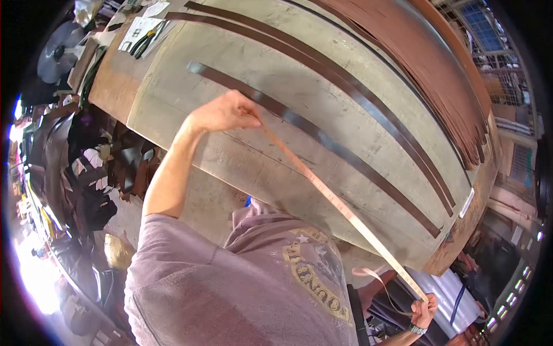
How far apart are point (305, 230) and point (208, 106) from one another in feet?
1.07

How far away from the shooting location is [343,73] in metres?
0.40

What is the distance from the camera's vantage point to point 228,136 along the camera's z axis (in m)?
0.43

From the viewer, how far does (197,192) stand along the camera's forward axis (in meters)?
1.35

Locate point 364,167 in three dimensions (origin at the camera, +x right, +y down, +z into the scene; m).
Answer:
(0.254, -0.036, 0.479)

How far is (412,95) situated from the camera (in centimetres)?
41.2

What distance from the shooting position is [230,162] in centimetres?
45.4

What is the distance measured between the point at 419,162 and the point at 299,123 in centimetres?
46.3

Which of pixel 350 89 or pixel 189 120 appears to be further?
pixel 350 89

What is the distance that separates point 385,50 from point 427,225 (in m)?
0.73

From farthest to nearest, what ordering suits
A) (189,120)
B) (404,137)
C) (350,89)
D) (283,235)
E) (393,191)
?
(393,191)
(404,137)
(350,89)
(283,235)
(189,120)

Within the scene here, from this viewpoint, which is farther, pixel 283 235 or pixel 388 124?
pixel 388 124

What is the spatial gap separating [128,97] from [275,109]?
513mm

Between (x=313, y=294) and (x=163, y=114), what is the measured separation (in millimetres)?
547

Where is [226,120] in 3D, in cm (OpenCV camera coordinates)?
(-9.4, -10.6, 29.5)

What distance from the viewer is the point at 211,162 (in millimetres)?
451

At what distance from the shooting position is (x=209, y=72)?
1.236ft

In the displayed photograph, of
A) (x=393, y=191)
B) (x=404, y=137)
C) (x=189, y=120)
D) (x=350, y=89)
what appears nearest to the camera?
(x=189, y=120)

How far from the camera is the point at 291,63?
38.3cm

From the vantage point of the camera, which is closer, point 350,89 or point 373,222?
point 350,89

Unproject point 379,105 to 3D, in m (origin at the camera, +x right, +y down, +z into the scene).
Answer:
(0.295, -0.219, 0.426)

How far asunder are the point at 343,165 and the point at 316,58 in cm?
30.7

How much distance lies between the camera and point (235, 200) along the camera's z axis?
4.481 feet
